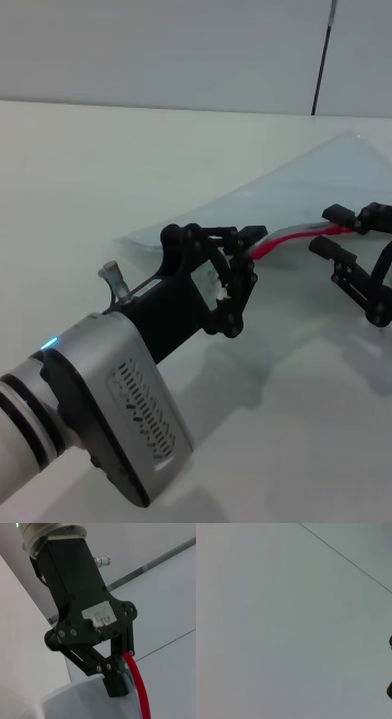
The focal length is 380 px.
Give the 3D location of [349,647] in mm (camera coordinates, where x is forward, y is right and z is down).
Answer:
(595, 88, 43)

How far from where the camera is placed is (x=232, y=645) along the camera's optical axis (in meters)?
0.51

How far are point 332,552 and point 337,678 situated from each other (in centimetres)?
24.1

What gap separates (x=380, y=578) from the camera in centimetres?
70.0

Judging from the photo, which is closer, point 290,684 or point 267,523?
point 290,684

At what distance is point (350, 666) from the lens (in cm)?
57.9

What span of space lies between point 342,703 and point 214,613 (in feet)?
0.71

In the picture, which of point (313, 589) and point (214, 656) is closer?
point (214, 656)

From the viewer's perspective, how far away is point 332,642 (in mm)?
586

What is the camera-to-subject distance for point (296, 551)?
25.29 inches

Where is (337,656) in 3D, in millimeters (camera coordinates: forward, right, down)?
(577, 67, 55)

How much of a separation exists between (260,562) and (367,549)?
234 millimetres

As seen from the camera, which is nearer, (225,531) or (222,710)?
(222,710)

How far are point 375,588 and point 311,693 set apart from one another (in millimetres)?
255

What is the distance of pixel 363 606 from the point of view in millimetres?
651

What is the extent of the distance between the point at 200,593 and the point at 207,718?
0.561 ft

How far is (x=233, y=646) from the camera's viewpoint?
1.683 ft

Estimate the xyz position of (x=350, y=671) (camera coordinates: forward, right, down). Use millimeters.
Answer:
(575, 86, 77)

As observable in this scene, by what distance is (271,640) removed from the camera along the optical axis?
21.34 inches

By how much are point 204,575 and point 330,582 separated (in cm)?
21.3

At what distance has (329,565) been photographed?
25.98 inches
